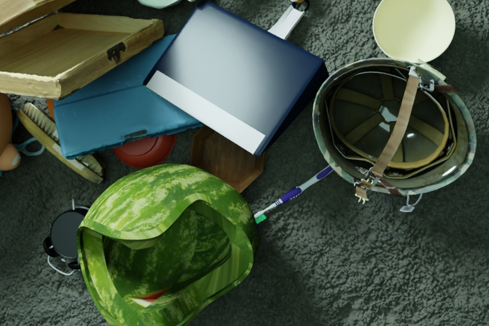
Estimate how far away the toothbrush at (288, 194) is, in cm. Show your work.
Opposite edges: (255, 219), (332, 168)
Physical size parallel to the image plane ~ 14.9 cm
Size in pixels = sqrt((332 - 255)**2 + (219 - 168)**2) = 92 px
Focal length ~ 610 px
Depth = focal length * physical size / size in pixels = 610 * 14.9 / 92 = 98.8 cm
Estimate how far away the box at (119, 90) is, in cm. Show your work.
Opposite edges: (62, 154), (190, 115)
Physical size parallel to the image plane ~ 21.6 cm
Size in pixels = sqrt((190 - 62)**2 + (154 - 115)**2) = 134 px
Depth = focal length * physical size / size in pixels = 610 * 21.6 / 134 = 98.3 cm
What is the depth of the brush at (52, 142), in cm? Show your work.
Opposite edges: (19, 108), (102, 181)
Physical size parallel to the image plane ~ 18.9 cm
Size in pixels = sqrt((102 - 19)**2 + (181 - 108)**2) = 111 px
Depth = focal length * physical size / size in pixels = 610 * 18.9 / 111 = 103.9 cm
